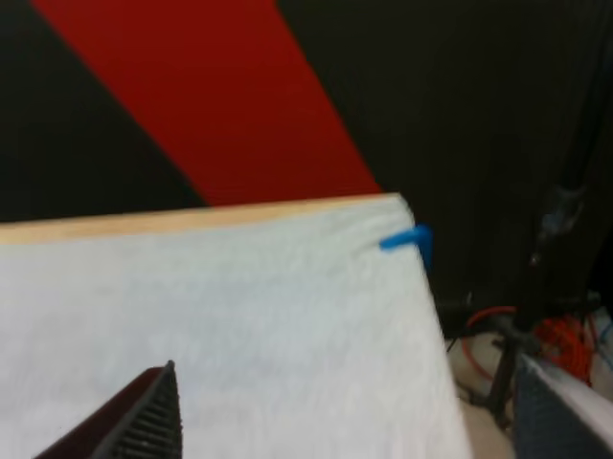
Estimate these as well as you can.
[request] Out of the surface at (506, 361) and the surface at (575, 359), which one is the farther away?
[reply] the surface at (575, 359)
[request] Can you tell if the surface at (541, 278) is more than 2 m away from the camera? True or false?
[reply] false
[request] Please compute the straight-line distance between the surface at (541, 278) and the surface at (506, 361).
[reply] ~0.290 m
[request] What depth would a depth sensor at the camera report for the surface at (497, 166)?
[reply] ~1.050 m
